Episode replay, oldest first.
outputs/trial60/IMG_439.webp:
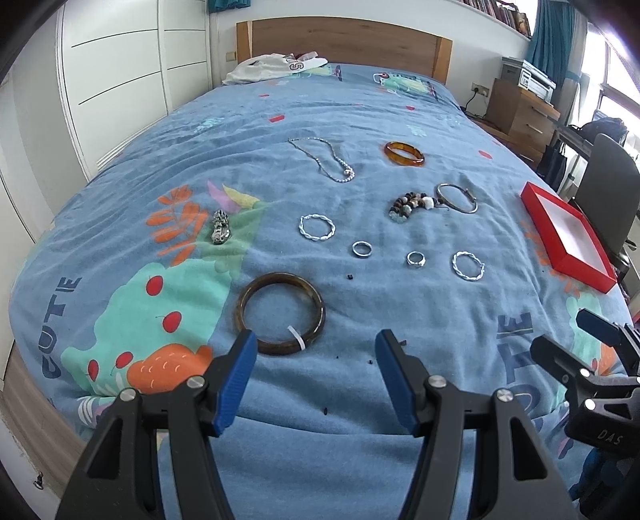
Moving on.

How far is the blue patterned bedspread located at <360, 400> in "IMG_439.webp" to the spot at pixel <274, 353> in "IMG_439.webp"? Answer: 7.3 cm
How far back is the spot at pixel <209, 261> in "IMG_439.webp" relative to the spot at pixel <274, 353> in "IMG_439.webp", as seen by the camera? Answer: 5.4 cm
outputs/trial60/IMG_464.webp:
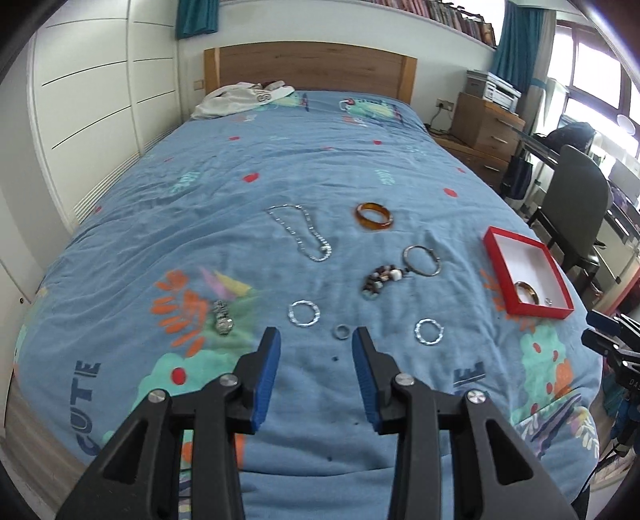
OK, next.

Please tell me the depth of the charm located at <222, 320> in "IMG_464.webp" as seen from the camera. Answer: 30.7 cm
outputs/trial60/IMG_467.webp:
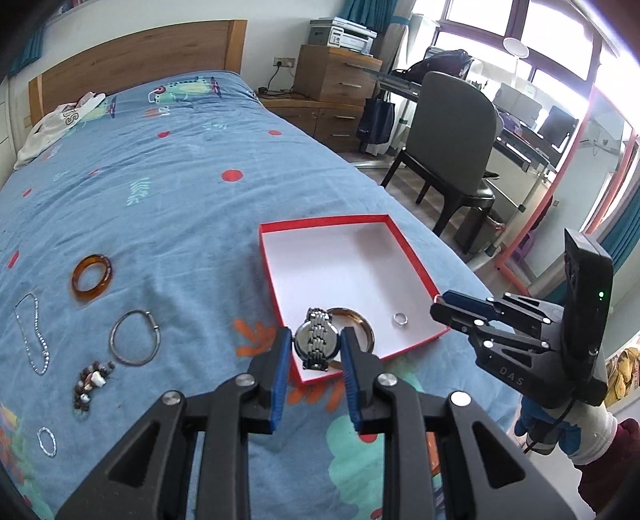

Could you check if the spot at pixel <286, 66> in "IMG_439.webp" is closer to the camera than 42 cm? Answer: no
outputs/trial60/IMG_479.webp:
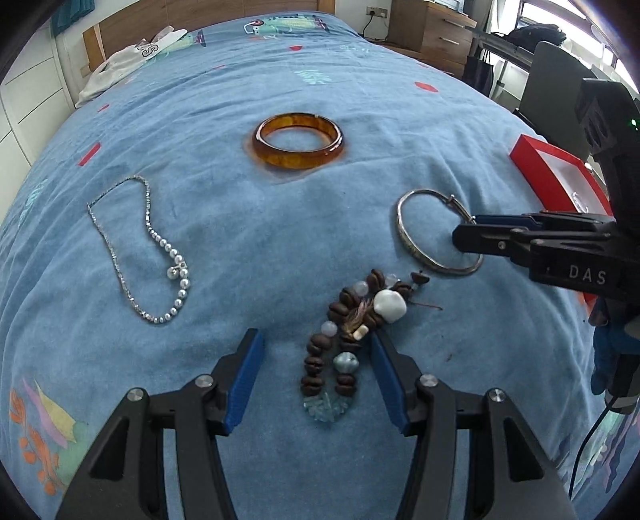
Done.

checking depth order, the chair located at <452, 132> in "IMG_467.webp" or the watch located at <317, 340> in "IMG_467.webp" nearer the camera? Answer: the watch
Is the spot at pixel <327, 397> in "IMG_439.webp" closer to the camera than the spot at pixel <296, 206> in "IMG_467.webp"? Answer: yes
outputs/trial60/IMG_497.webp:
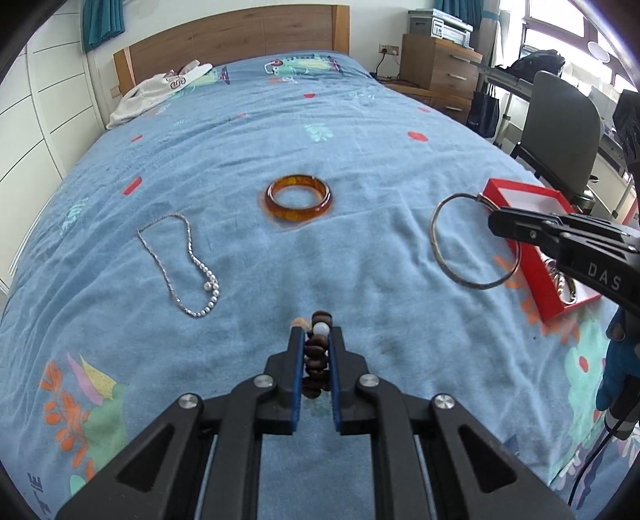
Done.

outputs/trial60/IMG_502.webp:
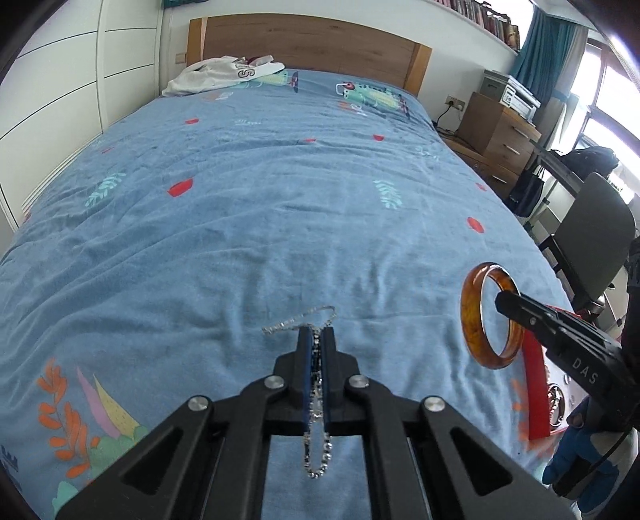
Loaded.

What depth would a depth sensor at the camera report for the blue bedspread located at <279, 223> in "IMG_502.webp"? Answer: 30.2 cm
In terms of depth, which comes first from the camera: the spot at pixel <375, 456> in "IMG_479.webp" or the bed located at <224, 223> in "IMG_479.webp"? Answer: the spot at pixel <375, 456> in "IMG_479.webp"
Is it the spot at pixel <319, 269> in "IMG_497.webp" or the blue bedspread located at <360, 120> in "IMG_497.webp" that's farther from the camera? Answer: the blue bedspread located at <360, 120> in "IMG_497.webp"
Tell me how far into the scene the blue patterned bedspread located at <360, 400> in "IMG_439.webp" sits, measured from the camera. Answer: 15.4 cm
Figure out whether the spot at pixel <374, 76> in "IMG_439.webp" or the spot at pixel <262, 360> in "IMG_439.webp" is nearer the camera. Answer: the spot at pixel <262, 360> in "IMG_439.webp"
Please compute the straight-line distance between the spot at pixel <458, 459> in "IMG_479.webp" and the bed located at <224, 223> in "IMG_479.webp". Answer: 18.9 cm
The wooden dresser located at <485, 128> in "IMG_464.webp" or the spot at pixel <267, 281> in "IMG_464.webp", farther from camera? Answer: the wooden dresser located at <485, 128> in "IMG_464.webp"
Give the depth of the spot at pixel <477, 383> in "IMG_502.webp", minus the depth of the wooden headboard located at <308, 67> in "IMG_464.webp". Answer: -110.1 cm
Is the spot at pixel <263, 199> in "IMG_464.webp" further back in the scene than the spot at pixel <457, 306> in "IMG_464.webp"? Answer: yes
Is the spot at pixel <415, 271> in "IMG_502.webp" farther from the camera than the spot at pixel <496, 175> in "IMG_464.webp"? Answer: no
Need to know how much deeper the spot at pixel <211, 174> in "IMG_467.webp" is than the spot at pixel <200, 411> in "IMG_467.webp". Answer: 37.9 cm
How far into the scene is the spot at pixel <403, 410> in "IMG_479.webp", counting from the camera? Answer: 6.6 cm
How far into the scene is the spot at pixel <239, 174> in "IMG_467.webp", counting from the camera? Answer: 45.7 cm
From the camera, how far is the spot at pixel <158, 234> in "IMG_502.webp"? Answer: 25.6 cm
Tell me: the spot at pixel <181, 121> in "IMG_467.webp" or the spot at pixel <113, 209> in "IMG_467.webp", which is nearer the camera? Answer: the spot at pixel <113, 209> in "IMG_467.webp"
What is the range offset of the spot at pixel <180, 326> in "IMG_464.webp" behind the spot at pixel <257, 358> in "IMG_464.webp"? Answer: 19.9 cm
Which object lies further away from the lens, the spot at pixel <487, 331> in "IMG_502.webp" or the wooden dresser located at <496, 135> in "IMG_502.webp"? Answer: the wooden dresser located at <496, 135> in "IMG_502.webp"
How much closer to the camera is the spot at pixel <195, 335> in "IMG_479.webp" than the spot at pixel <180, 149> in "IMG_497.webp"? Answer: 27.2 cm
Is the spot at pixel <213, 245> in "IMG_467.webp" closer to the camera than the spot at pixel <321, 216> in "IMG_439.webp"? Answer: no
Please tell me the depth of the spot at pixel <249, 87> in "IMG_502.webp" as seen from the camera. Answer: 86.5 cm
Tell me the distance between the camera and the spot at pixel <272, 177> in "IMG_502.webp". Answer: 37.3 cm
